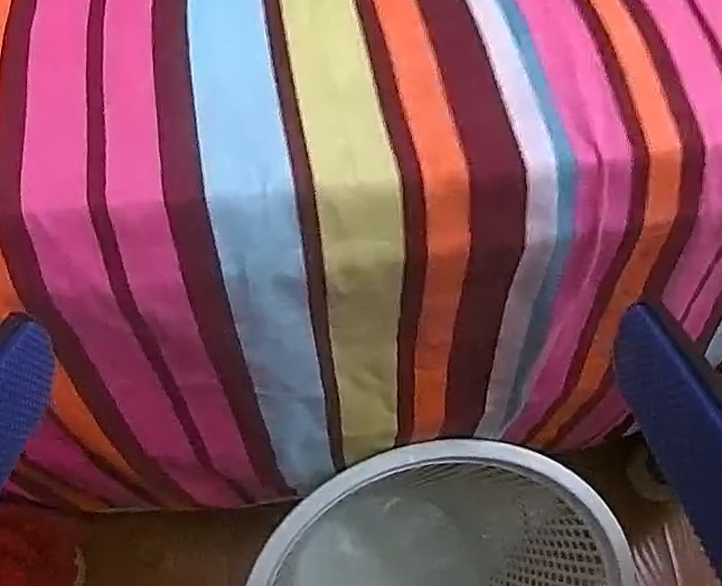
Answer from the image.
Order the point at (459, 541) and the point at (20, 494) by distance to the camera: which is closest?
the point at (20, 494)
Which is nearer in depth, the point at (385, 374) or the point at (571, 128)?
the point at (571, 128)
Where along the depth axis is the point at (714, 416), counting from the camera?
0.083 m
